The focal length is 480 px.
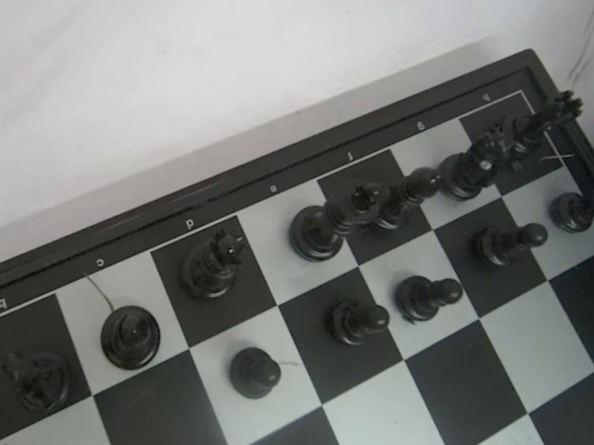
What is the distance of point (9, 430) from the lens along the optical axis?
13.8 cm

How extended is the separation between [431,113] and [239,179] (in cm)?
9.1

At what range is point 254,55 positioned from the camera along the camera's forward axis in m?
0.23

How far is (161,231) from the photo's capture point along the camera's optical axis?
0.565 feet

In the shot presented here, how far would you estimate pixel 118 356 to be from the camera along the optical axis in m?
0.15

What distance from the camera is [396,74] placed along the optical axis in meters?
0.25

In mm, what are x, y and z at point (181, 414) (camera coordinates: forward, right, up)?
(158, -39, -61)

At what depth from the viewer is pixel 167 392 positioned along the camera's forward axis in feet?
0.52

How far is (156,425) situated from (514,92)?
7.93 inches

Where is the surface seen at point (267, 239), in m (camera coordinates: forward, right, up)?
(0.185, -0.013, -0.006)

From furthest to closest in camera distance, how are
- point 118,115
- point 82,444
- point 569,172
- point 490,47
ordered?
1. point 490,47
2. point 569,172
3. point 118,115
4. point 82,444

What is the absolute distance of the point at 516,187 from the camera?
0.23m

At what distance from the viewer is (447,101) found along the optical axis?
0.750 feet

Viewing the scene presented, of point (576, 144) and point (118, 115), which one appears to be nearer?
point (118, 115)

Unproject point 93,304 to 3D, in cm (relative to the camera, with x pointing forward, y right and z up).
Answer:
(15.7, -7.1, -2.7)

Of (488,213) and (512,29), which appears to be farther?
(512,29)

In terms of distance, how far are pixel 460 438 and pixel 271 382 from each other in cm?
7.8

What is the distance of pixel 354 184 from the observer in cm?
20.0

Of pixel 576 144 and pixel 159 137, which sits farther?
pixel 576 144

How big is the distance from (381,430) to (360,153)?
0.10 metres

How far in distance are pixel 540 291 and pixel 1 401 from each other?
0.676 feet

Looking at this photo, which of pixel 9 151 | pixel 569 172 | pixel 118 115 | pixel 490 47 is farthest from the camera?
pixel 490 47

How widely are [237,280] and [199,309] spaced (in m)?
0.02
